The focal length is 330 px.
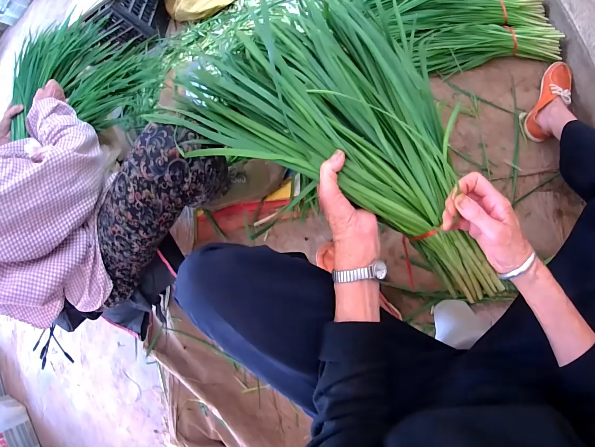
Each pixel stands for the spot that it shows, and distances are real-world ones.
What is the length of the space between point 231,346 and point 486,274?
0.338 meters

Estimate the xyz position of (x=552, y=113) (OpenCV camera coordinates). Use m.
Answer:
(0.520, -0.257, 0.499)

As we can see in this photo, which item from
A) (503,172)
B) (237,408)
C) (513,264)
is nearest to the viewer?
(513,264)

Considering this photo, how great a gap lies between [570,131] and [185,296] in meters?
0.713

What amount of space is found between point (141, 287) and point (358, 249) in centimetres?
50.6

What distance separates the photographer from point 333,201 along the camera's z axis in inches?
14.89

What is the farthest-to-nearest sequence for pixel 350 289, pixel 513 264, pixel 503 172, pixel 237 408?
pixel 237 408, pixel 503 172, pixel 350 289, pixel 513 264

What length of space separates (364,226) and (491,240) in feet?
0.486

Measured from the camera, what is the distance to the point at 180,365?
0.792 metres

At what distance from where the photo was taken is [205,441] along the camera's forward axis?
0.702 metres

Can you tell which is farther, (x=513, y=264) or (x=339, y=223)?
(x=339, y=223)

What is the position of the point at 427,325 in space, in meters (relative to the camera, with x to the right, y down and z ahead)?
(0.287, 0.224, 0.653)

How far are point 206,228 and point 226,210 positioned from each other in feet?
0.252

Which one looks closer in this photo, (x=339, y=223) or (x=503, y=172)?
(x=339, y=223)

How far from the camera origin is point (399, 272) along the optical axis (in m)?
0.690

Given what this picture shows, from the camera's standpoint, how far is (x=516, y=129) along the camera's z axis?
0.611m

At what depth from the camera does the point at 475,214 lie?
306 mm

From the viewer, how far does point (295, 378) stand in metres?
0.348

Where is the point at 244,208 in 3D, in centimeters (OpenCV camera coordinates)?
(-13.1, -3.9, 79.4)

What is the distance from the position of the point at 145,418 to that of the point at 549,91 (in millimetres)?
1508

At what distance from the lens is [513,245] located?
11.23 inches

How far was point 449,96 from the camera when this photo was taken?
67.7 cm

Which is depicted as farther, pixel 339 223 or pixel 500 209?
pixel 339 223
